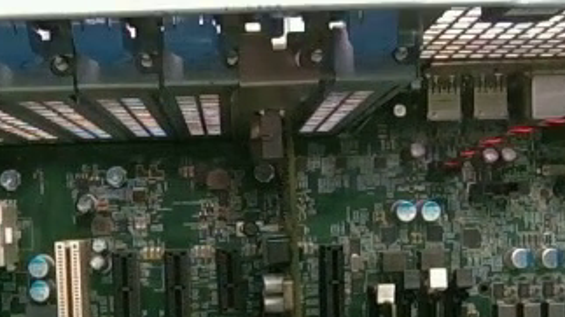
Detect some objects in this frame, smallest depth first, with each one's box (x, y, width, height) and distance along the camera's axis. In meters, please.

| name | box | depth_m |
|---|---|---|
| blue capacitor | [26, 254, 28, 24] | 0.267 |
| blue capacitor | [28, 278, 24, 25] | 0.267 |

